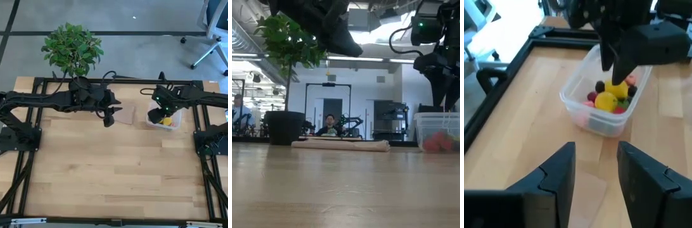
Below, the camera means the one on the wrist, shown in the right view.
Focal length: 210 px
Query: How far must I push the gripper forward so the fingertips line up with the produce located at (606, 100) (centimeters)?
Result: 25.8
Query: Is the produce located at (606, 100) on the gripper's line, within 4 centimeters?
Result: No.
